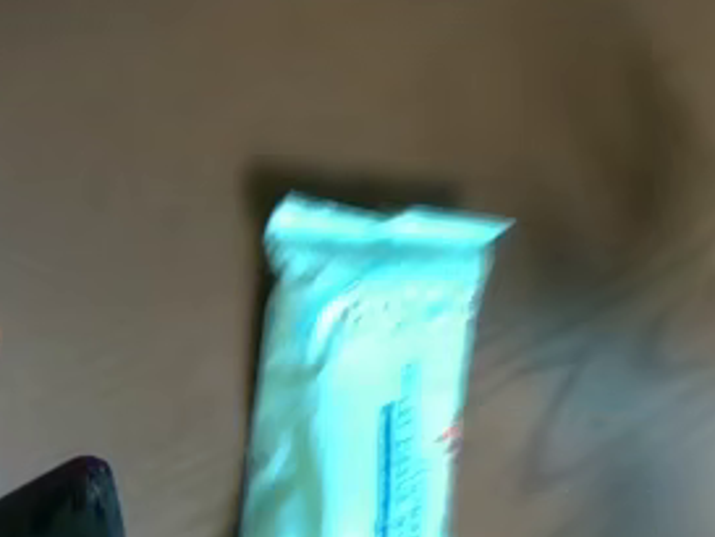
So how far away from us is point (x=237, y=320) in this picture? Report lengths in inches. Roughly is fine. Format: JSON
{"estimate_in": 10}

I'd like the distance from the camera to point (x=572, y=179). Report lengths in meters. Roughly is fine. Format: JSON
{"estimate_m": 0.34}

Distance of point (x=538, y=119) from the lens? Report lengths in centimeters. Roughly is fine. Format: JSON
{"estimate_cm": 32}

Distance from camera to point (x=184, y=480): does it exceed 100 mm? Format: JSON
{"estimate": true}

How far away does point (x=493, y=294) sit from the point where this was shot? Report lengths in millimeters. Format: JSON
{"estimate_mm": 315}

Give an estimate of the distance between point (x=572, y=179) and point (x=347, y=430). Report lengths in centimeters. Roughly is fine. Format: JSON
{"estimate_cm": 15}

